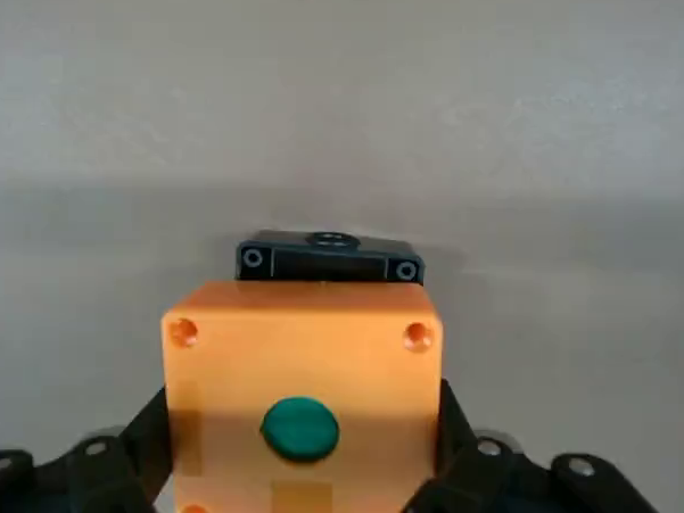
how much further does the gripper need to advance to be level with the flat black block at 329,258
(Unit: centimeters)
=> About 1.1 cm, forward only.
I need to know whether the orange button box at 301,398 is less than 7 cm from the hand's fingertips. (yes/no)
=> Yes.
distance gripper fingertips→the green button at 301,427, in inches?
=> 1.3 in.
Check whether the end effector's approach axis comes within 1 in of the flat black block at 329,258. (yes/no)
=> No.
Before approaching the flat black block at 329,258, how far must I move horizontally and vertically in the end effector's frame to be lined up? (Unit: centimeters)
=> Shift 0.6 cm to the right and 4.5 cm up.
